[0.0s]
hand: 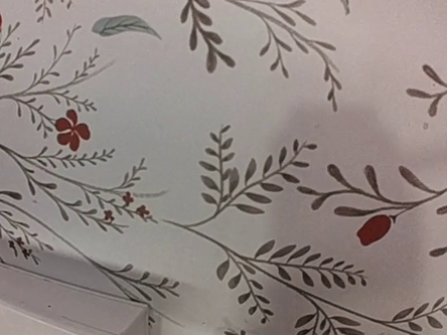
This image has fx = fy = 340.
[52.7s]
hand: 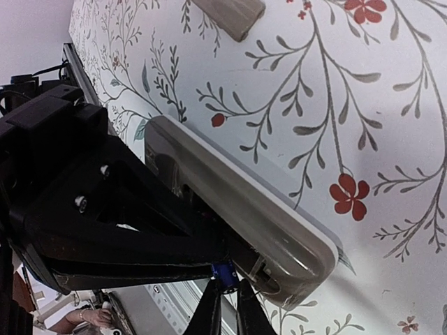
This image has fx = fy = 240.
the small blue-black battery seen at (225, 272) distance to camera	9.5 centimetres.
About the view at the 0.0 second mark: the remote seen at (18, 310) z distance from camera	9.5 centimetres.
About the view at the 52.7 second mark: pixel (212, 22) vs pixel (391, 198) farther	Pixel (212, 22).
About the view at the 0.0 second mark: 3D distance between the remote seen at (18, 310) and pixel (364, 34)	13.9 centimetres.
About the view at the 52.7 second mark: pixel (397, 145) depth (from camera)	6.8 centimetres.
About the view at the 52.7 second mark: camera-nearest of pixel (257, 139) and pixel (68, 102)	Pixel (68, 102).
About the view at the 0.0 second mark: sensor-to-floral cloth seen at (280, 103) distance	9.4 centimetres.
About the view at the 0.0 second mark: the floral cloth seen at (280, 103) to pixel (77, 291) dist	9.5 centimetres.
